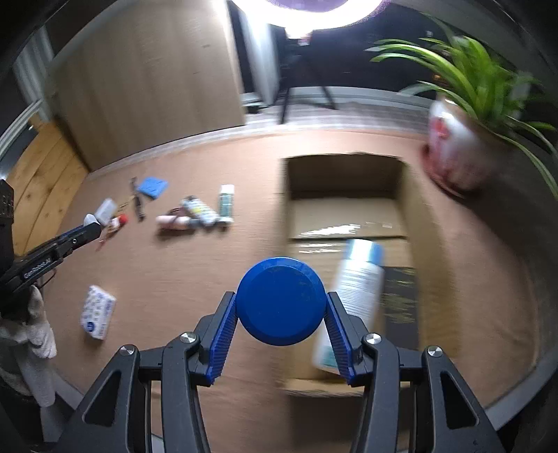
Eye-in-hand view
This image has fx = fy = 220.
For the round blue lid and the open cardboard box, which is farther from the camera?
open cardboard box
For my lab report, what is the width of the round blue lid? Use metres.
0.046
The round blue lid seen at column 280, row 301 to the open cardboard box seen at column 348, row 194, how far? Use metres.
0.233
